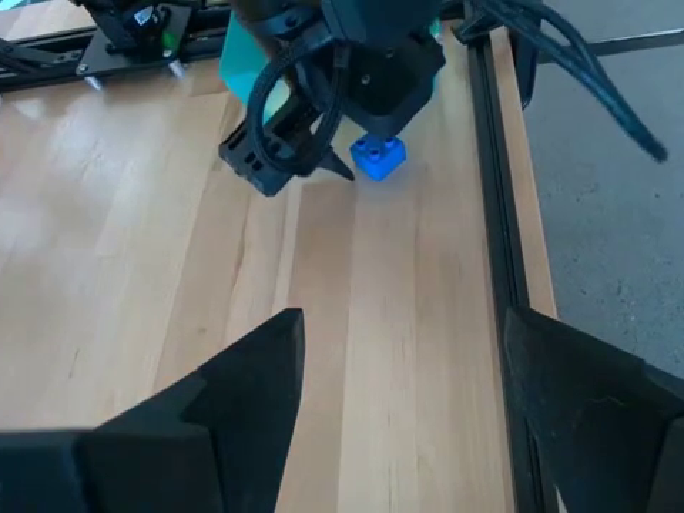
camera-to-spot at x=76, y=327 distance:
0.380 meters
the spot at x=562, y=448 z distance from camera:
0.081 meters
depth at the spot at x=16, y=298:
0.411 meters
the spot at x=553, y=69 z distance from camera:
1.398 meters
distance from the spot at x=560, y=399 to the spot at x=16, y=298:
0.460 meters
point-to-point distance the spot at x=483, y=79–the spot at x=553, y=69:
1.222 meters
the spot at x=483, y=79 camera distance:
0.390 meters
